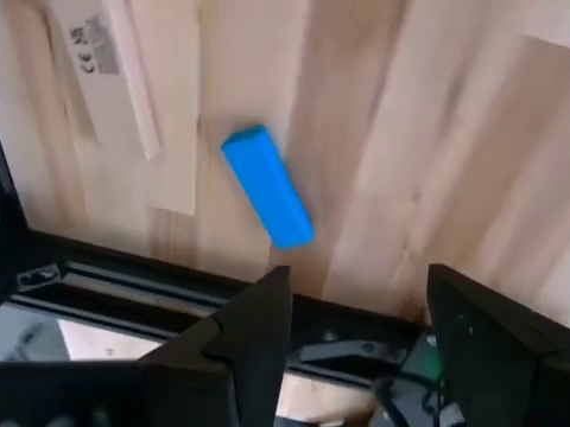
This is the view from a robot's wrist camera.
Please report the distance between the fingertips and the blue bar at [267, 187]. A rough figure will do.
5 inches

